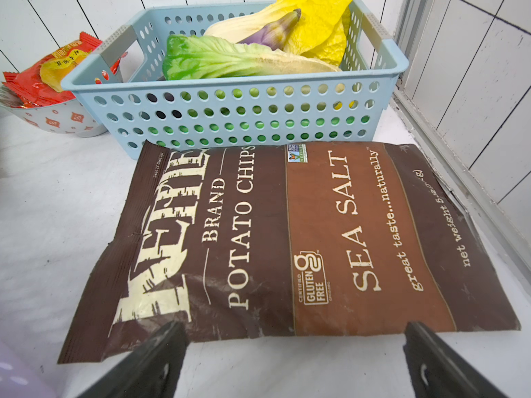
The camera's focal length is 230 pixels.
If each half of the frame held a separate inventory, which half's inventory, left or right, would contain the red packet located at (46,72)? left
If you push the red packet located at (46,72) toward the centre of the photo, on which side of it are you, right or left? left
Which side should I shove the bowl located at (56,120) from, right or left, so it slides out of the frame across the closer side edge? right
